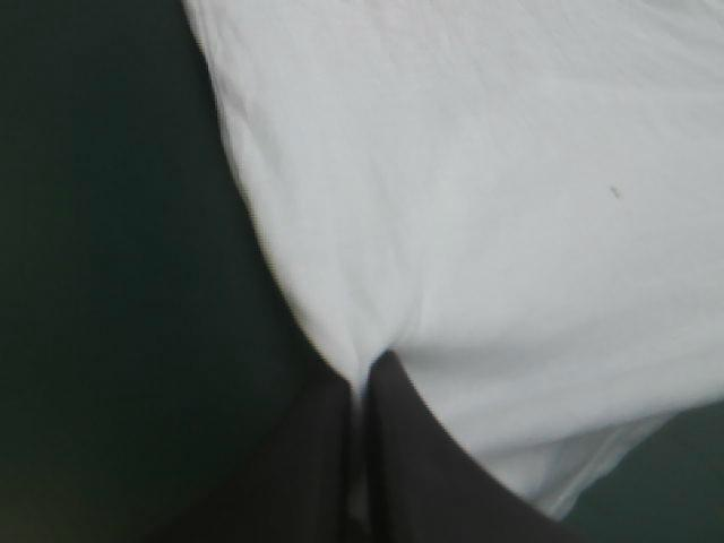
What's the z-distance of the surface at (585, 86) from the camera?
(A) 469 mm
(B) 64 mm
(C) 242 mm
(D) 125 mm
(C)
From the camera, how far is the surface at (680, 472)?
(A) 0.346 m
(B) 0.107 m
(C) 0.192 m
(C)
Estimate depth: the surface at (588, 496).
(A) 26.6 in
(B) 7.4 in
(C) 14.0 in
(B)
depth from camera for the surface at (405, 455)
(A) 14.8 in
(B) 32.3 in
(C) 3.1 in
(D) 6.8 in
(C)
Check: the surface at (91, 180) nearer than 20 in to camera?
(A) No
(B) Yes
(B)
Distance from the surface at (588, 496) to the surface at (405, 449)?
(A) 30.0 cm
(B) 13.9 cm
(B)
